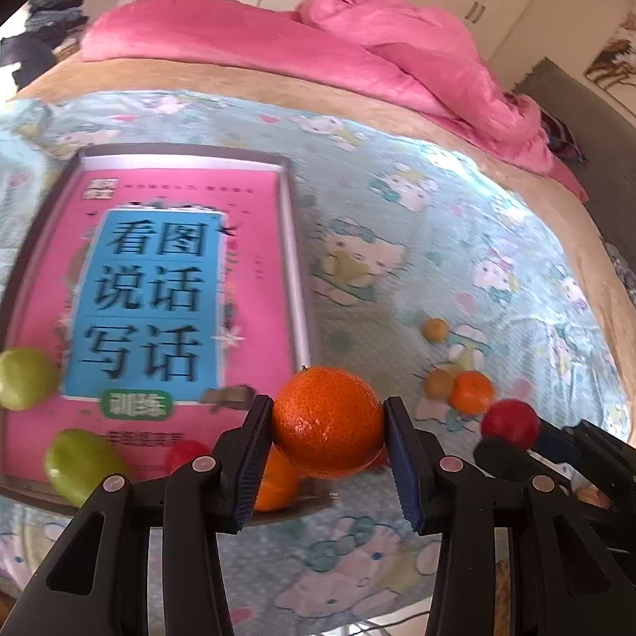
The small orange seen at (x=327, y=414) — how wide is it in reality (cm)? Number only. 3.8
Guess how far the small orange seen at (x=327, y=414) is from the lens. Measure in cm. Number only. 9.8
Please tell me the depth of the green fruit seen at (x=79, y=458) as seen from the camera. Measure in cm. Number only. 10.6
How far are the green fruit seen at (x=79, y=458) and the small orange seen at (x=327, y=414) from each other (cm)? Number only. 12.8
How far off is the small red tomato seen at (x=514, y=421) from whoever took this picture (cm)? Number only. 12.6
